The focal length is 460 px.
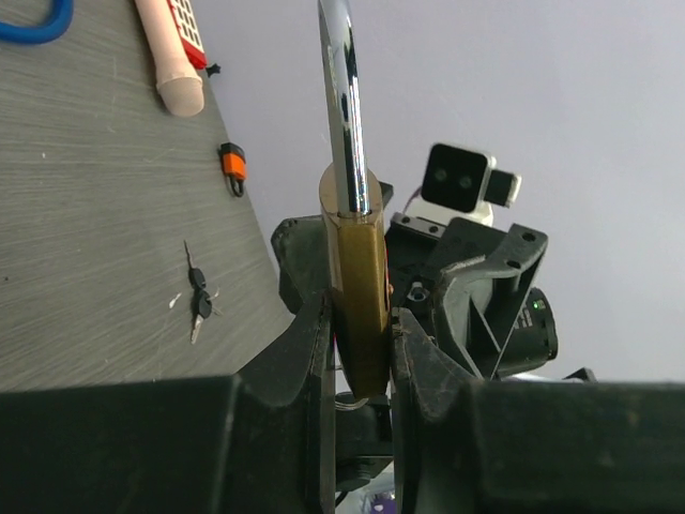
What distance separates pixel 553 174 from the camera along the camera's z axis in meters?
0.691

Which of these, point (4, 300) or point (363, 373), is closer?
point (363, 373)

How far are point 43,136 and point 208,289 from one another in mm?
219

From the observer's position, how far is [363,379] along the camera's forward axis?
125 mm

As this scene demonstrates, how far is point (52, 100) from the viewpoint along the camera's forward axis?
0.381 metres

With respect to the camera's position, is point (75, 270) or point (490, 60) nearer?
point (75, 270)

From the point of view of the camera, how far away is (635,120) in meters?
0.659

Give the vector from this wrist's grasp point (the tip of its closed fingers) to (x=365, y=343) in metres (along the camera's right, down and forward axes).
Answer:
(-0.003, 0.004, -0.028)

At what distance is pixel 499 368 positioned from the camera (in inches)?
12.35

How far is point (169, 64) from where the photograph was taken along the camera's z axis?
0.531m

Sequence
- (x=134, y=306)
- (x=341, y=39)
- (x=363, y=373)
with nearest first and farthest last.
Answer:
(x=341, y=39)
(x=363, y=373)
(x=134, y=306)

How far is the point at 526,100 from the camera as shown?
2.230 ft

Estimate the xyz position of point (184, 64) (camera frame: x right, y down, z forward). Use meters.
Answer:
(-0.177, -0.217, 0.536)

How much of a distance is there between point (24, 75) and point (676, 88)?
79.3 centimetres

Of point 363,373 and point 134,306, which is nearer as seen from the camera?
point 363,373

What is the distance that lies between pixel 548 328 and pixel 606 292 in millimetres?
482

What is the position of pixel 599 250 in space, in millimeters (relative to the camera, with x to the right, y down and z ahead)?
(408, -11, 698)

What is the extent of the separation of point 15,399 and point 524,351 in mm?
319

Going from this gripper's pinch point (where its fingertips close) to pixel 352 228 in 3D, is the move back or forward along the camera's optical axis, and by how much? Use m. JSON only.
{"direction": "back", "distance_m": 0.041}

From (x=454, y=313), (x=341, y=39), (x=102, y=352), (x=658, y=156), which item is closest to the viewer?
(x=341, y=39)

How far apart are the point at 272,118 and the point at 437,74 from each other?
0.265 metres

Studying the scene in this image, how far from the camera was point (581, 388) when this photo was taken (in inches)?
1.33

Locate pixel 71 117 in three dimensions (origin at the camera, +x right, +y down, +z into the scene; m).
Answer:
(-0.222, -0.115, 0.397)

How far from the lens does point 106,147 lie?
1.407 ft

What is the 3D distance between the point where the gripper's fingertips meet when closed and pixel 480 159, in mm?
191

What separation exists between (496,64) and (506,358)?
1.729ft

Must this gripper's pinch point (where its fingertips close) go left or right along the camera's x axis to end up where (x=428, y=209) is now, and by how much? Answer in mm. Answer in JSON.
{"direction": "right", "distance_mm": 51}
